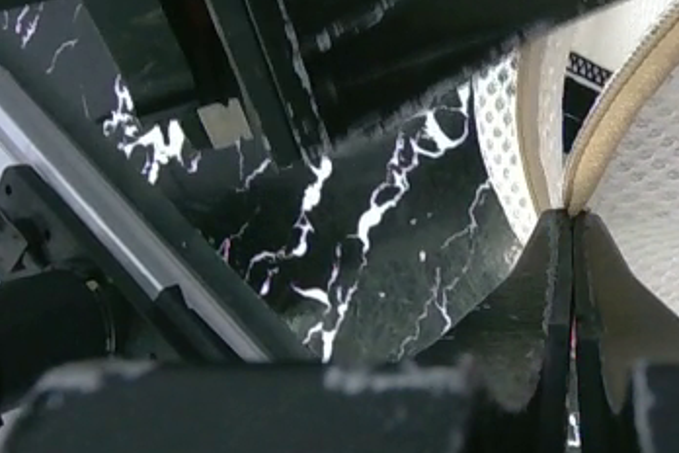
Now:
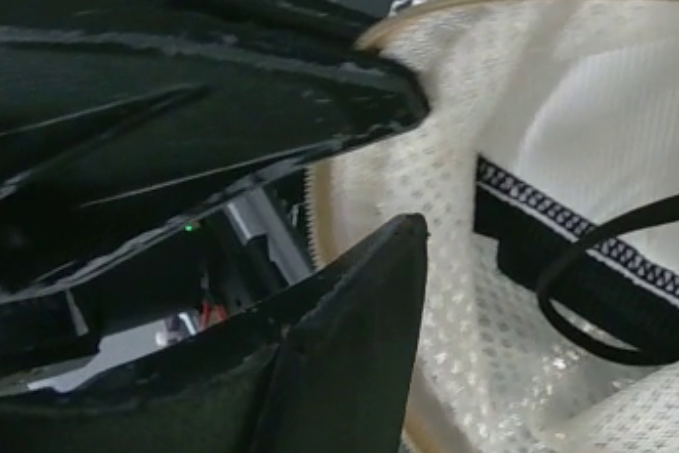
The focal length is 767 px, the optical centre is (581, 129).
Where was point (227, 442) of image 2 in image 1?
on the gripper
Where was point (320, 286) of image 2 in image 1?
on the gripper
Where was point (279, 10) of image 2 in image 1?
moved
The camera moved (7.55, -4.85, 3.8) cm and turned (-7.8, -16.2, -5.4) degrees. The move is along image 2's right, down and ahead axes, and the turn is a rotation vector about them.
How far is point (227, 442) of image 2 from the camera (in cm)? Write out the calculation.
In image 1: it moves with the camera, so can't triangulate
Depth ≈ 6.6 cm
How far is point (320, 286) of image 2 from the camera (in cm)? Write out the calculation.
In image 1: it moves with the camera, so can't triangulate
Depth ≈ 10.4 cm
